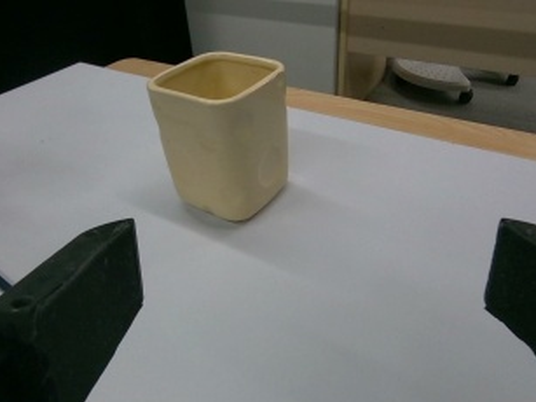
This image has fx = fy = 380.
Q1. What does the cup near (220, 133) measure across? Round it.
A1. approximately 10 centimeters

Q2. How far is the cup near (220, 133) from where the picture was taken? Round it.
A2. approximately 25 centimeters

